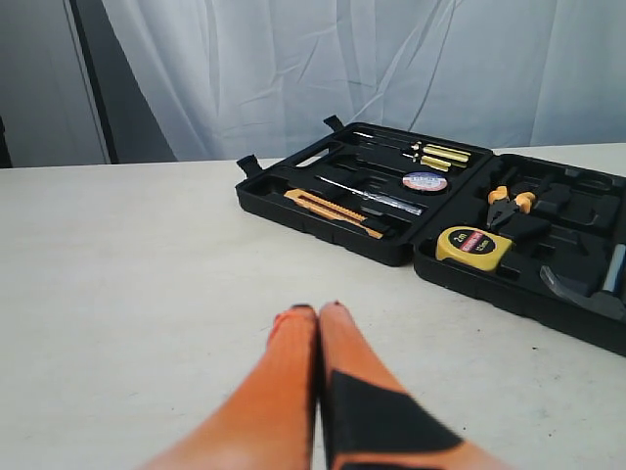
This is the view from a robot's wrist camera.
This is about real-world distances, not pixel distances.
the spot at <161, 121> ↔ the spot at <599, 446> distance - 27.6 in
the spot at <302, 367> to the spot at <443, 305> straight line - 13.9 in
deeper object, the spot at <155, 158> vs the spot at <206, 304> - the spot at <155, 158>
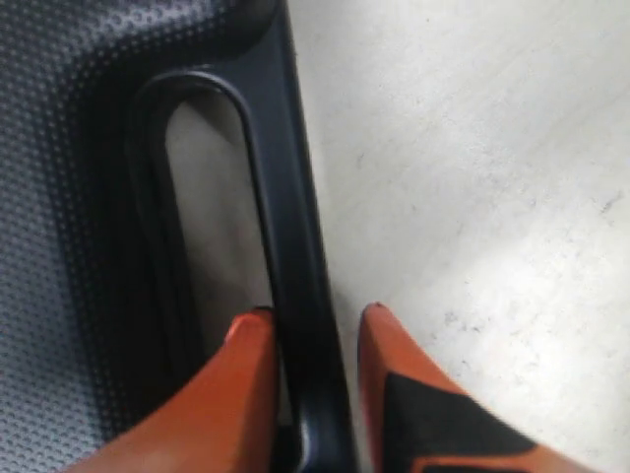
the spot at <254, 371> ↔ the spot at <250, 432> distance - 0.4 in
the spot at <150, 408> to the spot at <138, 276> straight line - 1.1 in
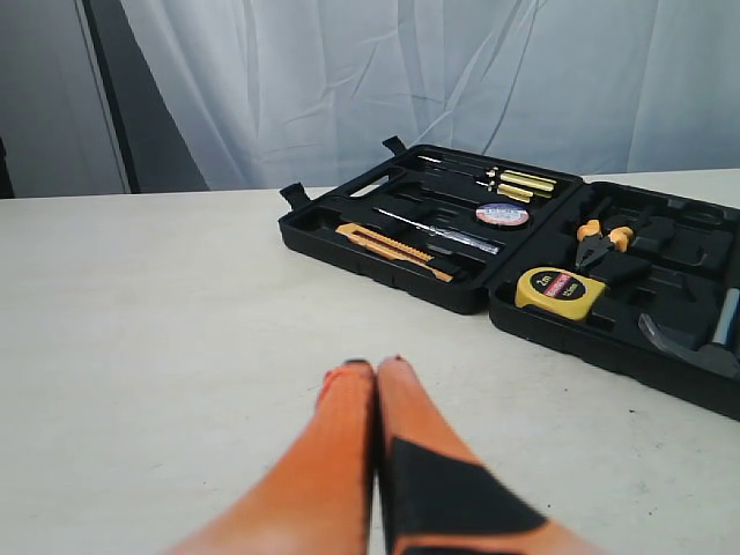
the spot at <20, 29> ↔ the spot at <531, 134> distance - 32.0 in
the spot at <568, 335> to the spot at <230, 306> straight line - 10.6 in
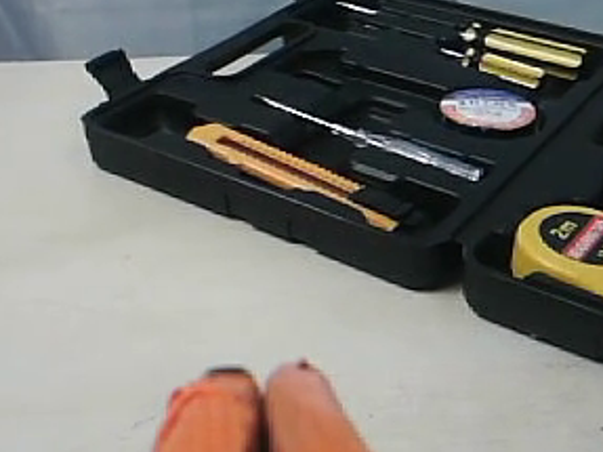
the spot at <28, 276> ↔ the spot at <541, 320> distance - 9.0 in
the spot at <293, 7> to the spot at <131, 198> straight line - 8.5 in
